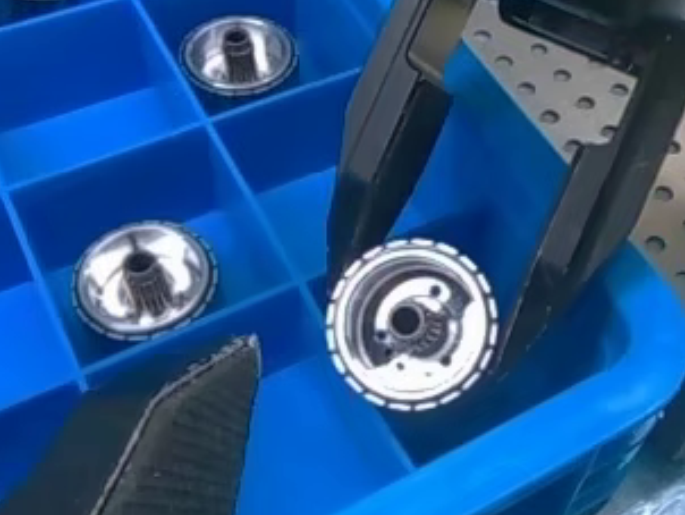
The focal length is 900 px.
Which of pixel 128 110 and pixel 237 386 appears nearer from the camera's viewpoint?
pixel 237 386

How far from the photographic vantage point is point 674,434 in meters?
0.229

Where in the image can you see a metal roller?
(409, 327)

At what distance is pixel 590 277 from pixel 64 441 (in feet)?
0.471

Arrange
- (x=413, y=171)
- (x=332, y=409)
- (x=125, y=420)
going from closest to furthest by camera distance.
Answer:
(x=125, y=420), (x=413, y=171), (x=332, y=409)

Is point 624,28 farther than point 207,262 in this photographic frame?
No

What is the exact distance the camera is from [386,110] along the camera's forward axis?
192mm

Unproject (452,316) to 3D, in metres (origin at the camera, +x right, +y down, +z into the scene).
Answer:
(0.024, 0.013, 0.187)

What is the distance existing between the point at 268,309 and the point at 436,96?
6.5 cm

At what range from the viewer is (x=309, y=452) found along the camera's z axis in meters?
0.227

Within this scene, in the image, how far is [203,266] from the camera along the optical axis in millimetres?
236

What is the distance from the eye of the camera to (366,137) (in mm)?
195

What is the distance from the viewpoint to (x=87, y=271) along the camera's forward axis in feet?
0.771

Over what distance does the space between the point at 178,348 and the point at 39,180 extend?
5.7 cm

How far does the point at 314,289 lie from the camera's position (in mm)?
221

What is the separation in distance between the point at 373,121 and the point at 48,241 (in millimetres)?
101

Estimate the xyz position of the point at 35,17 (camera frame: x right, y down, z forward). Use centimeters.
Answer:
(-9.5, -7.5, 29.3)

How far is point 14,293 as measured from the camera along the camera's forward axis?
0.254 metres
